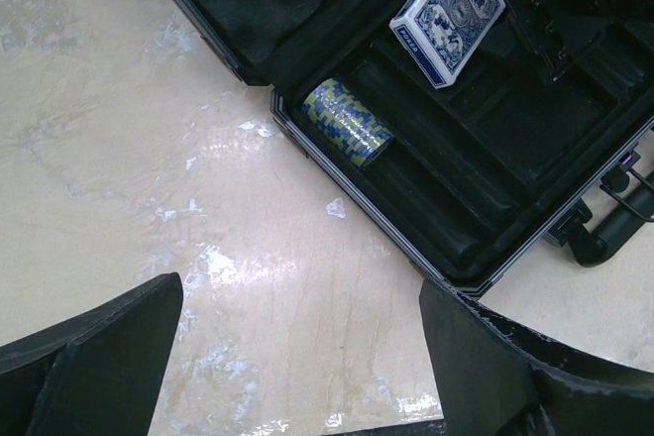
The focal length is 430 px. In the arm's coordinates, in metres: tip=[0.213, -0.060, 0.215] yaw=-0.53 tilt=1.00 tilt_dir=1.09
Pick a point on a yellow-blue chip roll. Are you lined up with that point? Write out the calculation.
Yellow-blue chip roll: at (338, 112)
Where the gripper would land, going straight down: (329, 282)
Offset right in the image ~ 0.009 m
Offset up in the image ~ 0.127 m
Image right, in the arm's axes = (cos(yaw), sin(yaw)) = (cos(-0.53), sin(-0.53)) = (0.863, -0.506)
Image up, in the arm's axes = (-sin(yaw), cos(yaw)) = (0.506, 0.863)
Move = offset right * image right + offset up * image up = 0.009 * (0.863, -0.506) + 0.127 * (0.506, 0.863) = (0.072, 0.105) m
Target = tip + move = (0.213, -0.060) + (0.072, 0.105) = (0.285, 0.045) m
Distance to move = sqrt(0.072**2 + 0.105**2) = 0.127 m
Lined up (within 0.02 m)? 0.127 >= 0.02, so no
